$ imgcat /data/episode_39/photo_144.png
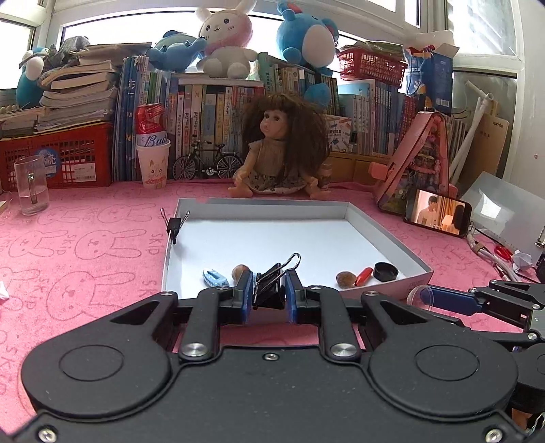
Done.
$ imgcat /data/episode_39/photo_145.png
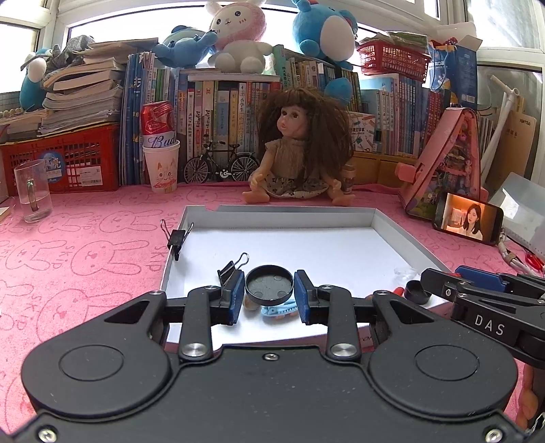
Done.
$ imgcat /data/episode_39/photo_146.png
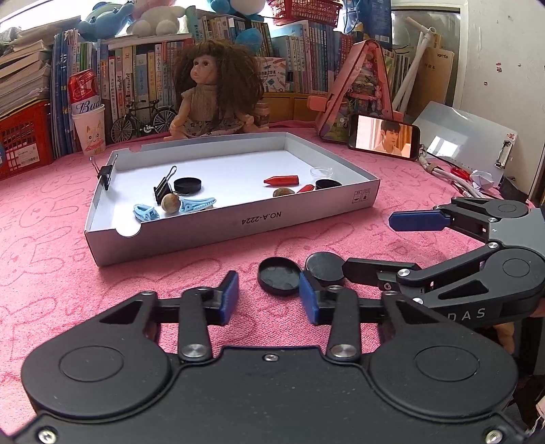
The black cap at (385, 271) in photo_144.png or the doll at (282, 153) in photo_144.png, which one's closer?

black cap

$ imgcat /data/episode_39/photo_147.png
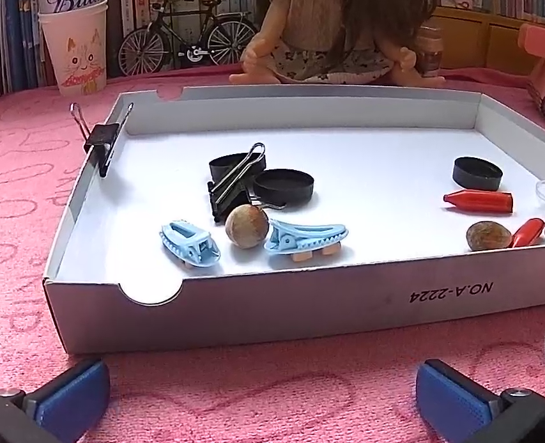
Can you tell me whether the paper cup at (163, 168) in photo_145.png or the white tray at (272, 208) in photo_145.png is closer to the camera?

white tray

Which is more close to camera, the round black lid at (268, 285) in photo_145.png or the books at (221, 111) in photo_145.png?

round black lid

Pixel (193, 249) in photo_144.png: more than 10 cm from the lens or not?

yes

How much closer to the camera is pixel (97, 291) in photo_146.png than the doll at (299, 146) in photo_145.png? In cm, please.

32.4

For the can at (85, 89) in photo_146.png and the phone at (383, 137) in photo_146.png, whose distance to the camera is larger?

phone

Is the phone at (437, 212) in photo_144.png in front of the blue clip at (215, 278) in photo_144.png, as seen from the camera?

no

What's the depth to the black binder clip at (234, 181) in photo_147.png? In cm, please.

24.4

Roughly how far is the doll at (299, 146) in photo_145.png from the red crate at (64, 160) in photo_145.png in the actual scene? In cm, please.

52.6

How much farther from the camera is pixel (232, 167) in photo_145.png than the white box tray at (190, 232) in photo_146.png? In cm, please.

36.0

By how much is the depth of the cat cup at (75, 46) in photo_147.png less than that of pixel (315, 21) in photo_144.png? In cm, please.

10.6

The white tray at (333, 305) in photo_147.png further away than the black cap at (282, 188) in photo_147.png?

no

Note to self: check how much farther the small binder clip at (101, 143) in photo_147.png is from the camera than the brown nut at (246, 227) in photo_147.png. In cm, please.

3.4

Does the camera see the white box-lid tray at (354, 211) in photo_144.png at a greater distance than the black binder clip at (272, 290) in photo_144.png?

yes

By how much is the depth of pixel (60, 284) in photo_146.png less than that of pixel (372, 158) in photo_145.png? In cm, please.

44.4

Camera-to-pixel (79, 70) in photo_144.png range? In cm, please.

36.9

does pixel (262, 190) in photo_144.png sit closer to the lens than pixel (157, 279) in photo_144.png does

no

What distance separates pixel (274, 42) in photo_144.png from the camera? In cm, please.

59.4

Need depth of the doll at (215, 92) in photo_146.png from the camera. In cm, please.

47.4

